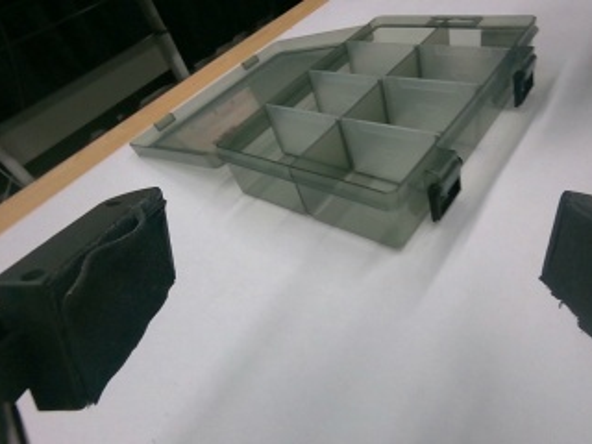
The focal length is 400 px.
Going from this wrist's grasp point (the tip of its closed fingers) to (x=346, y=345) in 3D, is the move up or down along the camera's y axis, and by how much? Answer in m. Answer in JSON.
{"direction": "down", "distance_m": 0.053}

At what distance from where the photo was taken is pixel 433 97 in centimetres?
24.1

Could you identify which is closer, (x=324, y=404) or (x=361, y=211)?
(x=324, y=404)

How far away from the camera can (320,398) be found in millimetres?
166

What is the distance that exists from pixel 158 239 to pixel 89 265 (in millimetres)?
19

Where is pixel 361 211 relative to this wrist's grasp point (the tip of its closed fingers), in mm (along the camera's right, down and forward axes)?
(15, -7, 94)

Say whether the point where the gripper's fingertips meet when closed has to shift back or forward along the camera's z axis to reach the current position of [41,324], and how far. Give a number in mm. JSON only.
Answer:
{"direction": "back", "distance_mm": 47}

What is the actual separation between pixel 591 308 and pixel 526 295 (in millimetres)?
106

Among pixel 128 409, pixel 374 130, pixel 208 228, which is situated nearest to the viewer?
pixel 128 409

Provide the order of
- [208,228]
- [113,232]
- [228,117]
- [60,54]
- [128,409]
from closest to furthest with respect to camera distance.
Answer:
1. [113,232]
2. [128,409]
3. [208,228]
4. [228,117]
5. [60,54]

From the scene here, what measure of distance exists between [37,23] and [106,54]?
0.243m

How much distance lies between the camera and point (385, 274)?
0.200m

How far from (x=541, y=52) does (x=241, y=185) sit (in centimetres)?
26.2

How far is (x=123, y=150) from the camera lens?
1.268 feet

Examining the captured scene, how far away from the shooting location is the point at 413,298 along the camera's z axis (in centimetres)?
18.6

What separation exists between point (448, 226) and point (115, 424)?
0.187 m

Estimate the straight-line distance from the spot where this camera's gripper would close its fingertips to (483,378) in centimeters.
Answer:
9.0

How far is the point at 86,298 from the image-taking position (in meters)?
0.068

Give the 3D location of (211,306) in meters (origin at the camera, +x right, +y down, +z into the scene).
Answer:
(-0.045, 0.045, 0.220)

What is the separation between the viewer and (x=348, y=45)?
0.316 metres

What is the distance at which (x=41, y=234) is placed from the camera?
0.321 metres

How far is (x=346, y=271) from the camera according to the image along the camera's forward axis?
0.209m

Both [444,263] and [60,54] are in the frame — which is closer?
[444,263]

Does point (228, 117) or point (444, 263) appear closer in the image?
point (444, 263)

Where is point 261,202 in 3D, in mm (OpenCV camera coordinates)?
(-22, -13, 270)

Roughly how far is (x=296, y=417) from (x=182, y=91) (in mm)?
438

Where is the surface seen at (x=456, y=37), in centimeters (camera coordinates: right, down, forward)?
(12.2, -14.0, 29.4)
